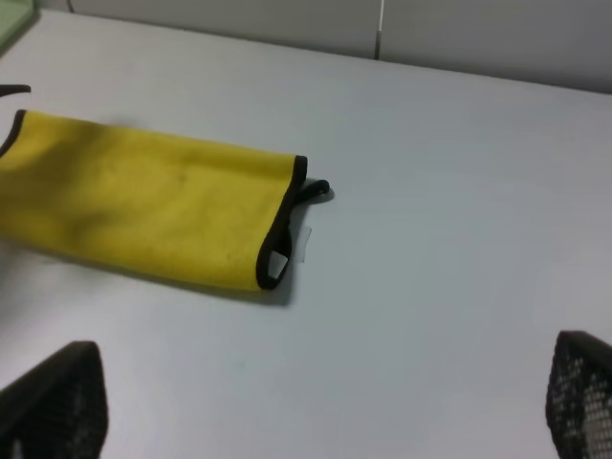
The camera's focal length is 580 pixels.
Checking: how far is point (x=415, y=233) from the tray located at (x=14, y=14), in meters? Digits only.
0.577
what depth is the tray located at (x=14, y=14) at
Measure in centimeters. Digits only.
73.1
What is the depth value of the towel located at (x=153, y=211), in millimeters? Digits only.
508
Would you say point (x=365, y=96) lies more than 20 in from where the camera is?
Yes.
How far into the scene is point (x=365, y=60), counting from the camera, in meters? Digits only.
0.679
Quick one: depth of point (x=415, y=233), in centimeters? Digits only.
51.2
